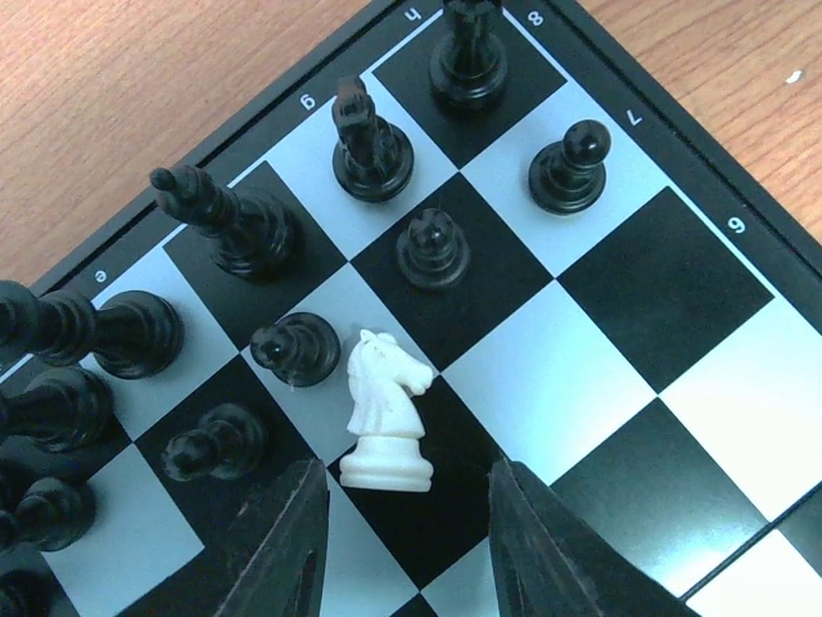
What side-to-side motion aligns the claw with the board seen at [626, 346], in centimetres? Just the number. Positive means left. -4.5
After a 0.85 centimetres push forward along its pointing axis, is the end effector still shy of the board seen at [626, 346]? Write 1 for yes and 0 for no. 1
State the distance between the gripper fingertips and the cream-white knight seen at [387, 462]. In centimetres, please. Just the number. 0.8
